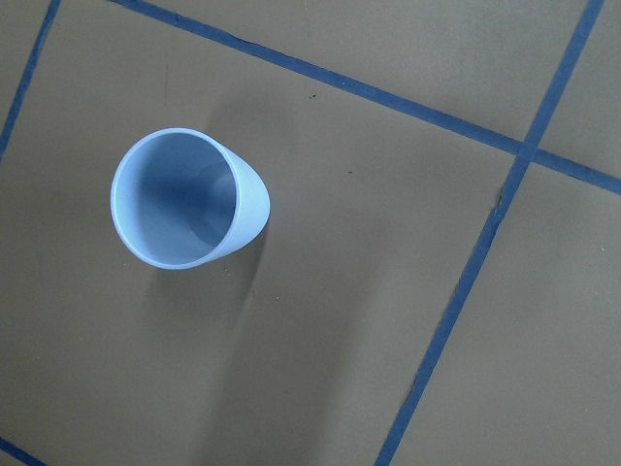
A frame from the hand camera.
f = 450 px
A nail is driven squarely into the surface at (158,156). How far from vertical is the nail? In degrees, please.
86
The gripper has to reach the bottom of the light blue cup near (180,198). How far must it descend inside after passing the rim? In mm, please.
97
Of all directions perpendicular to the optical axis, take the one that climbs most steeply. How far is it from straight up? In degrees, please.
80
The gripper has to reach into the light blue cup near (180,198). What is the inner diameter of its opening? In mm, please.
74
